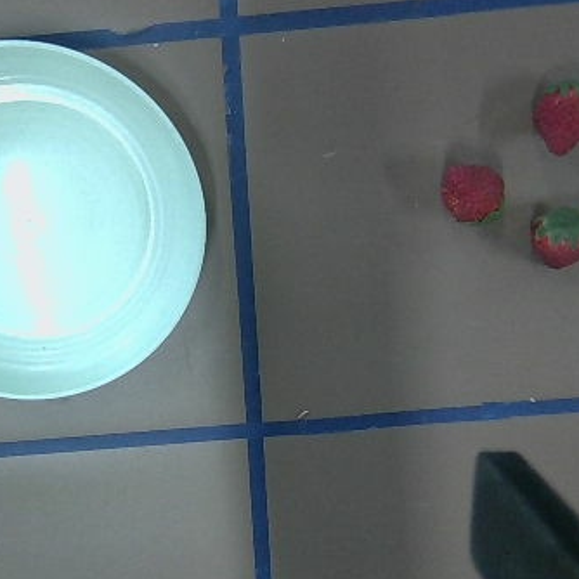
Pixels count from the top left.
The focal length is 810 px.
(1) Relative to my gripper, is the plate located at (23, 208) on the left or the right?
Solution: left
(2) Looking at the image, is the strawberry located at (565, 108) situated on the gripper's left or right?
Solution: right
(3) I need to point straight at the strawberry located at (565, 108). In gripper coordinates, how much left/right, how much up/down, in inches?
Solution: 7.3 in right, then 2.7 in up
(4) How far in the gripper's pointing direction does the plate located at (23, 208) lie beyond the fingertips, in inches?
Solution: 11.8 in
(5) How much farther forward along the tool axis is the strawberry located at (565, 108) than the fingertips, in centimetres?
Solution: 28.0 cm
